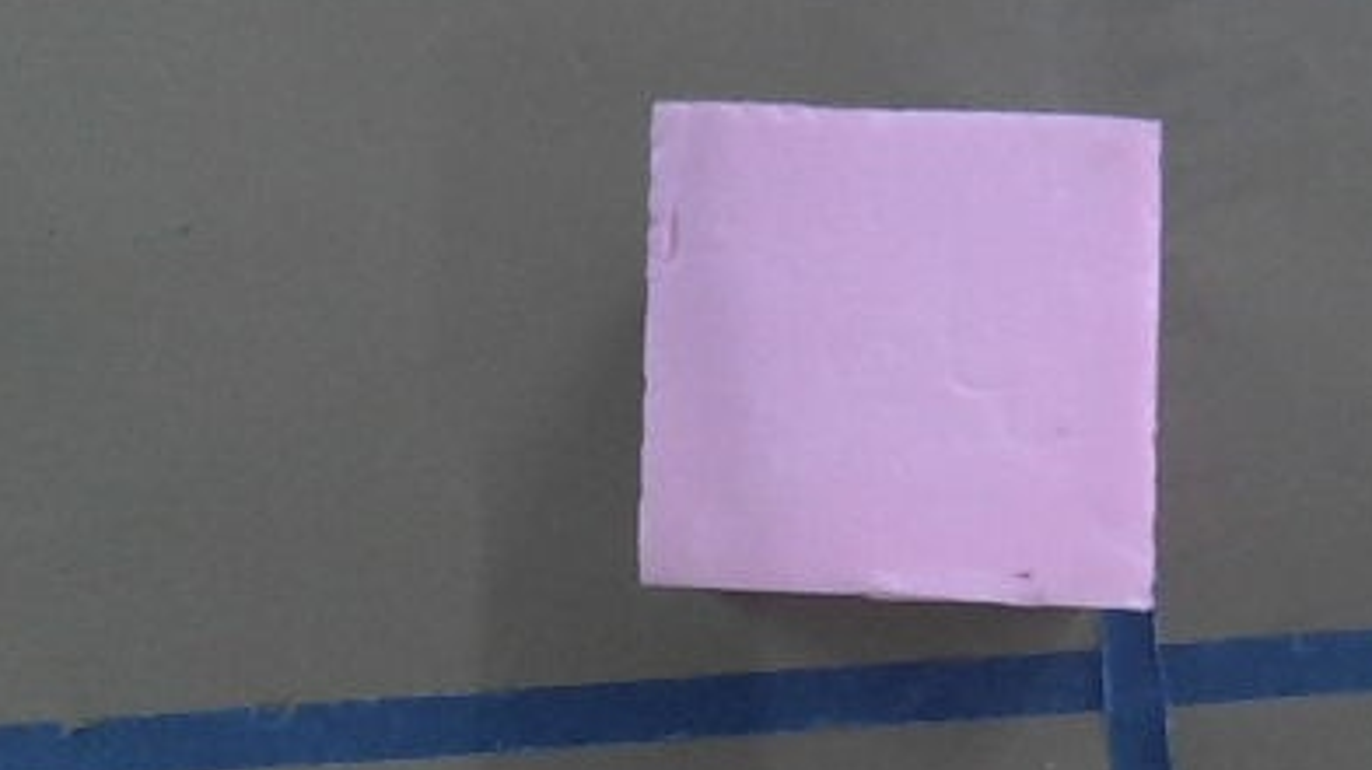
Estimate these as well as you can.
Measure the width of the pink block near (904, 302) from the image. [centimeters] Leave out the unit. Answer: 6.0
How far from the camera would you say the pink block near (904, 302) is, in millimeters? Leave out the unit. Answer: 195
